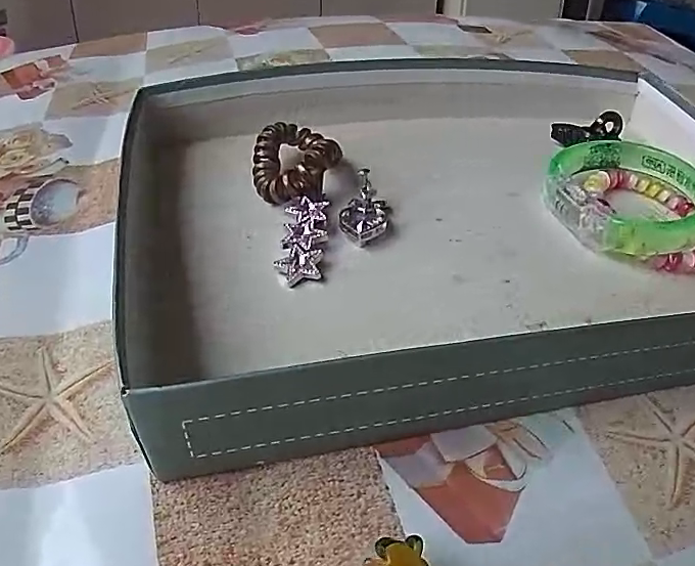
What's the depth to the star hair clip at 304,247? I'd say 22.7 cm.
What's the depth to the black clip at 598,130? I'd say 30.2 cm.
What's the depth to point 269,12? I'd say 143.9 cm.
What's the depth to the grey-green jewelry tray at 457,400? I'd say 16.6 cm.
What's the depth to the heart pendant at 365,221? I'd say 24.3 cm.
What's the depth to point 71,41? I'd say 134.0 cm.
